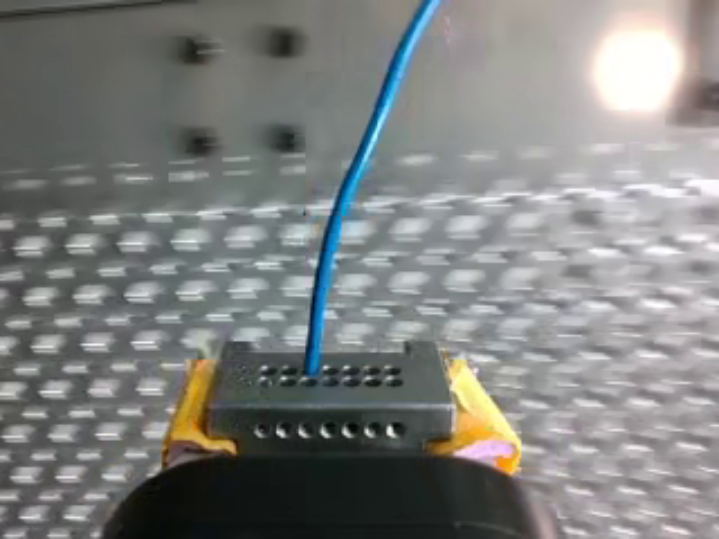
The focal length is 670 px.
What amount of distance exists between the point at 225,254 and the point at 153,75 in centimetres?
6.7

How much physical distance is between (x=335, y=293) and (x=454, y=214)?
0.170ft

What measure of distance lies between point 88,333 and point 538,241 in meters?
0.173

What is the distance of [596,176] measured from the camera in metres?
0.237

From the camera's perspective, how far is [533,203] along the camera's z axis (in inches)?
9.46

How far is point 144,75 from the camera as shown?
0.229m

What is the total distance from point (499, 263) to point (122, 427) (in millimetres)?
164

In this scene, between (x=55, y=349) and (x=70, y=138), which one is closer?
(x=70, y=138)

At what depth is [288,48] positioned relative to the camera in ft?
0.738

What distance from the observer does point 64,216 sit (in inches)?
9.61

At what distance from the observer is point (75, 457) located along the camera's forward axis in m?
0.275

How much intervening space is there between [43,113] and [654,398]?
247 millimetres

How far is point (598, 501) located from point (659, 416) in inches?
1.72

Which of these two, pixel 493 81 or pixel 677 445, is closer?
pixel 493 81

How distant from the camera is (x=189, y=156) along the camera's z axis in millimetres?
237

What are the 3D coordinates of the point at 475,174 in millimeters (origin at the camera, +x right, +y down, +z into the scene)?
(40, -33, 237)

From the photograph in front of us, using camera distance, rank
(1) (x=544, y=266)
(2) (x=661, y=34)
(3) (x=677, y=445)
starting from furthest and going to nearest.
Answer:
(3) (x=677, y=445), (1) (x=544, y=266), (2) (x=661, y=34)

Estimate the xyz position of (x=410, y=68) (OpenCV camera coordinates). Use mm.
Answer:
(16, -66, 227)

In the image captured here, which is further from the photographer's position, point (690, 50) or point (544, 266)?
point (544, 266)

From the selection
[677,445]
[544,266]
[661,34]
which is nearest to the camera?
[661,34]

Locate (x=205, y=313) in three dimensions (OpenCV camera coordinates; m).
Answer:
(-0.059, 0.017, 0.255)

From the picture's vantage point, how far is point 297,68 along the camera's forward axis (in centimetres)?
22.7

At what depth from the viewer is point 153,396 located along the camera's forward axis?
26.6 centimetres
